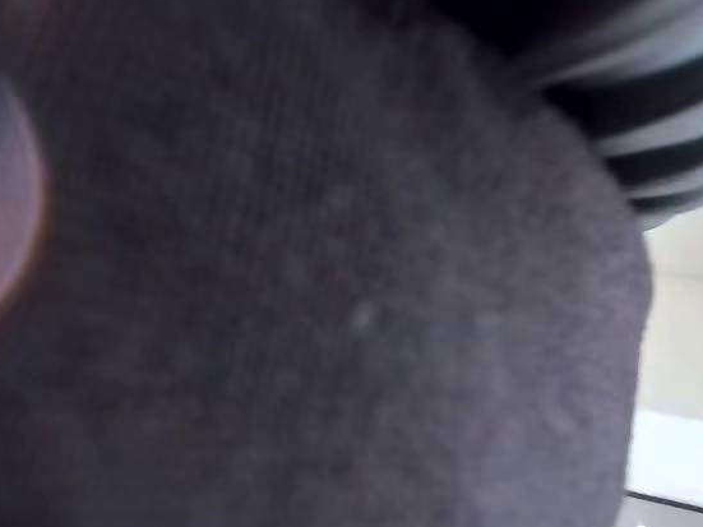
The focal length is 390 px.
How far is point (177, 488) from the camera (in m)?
0.04
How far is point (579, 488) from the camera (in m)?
0.07
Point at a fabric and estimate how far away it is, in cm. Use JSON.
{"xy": [331, 304], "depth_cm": 4.8}
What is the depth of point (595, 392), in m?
0.07
